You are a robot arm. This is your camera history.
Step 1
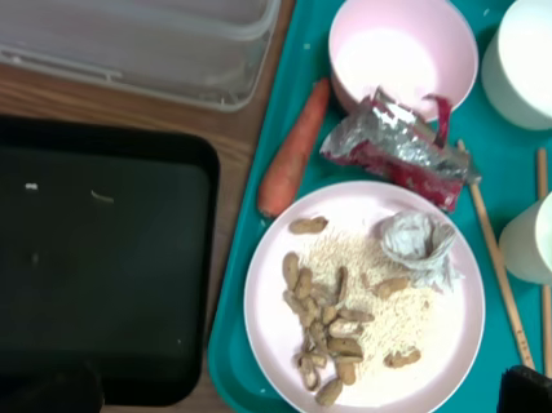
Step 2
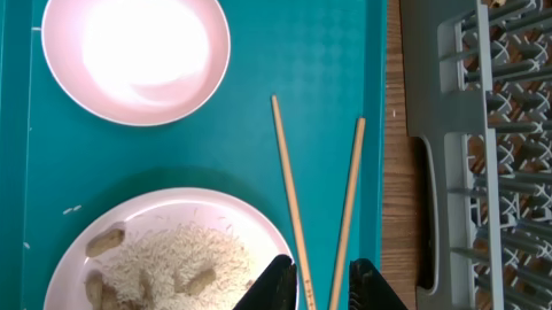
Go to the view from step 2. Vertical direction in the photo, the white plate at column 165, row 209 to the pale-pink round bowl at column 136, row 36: up.
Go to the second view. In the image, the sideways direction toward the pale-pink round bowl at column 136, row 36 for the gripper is left.
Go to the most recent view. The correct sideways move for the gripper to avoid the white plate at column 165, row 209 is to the right.
